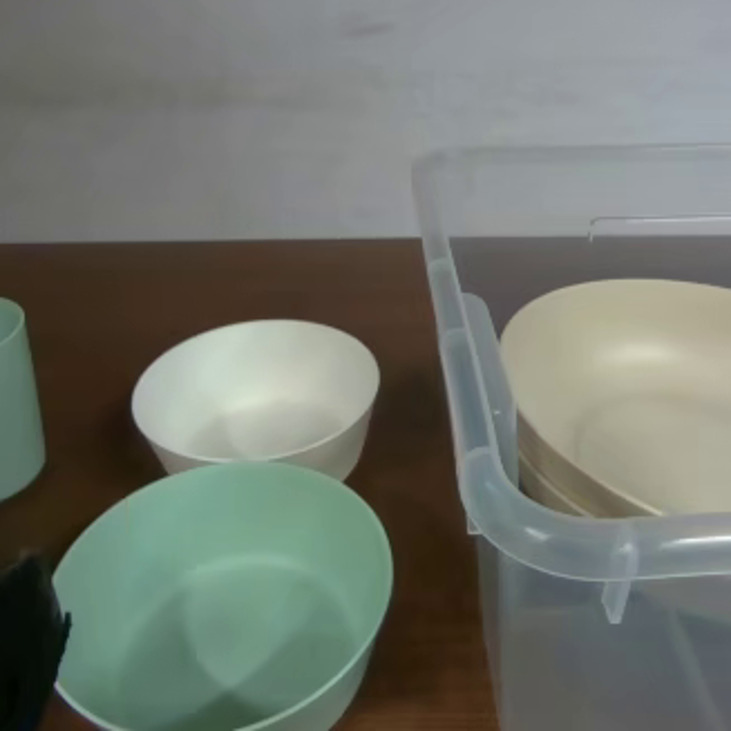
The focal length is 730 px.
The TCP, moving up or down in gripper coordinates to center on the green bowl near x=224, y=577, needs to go 0.156 meters down.
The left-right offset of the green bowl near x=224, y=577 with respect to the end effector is 0.080 meters to the left.
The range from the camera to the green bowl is 0.306 meters.
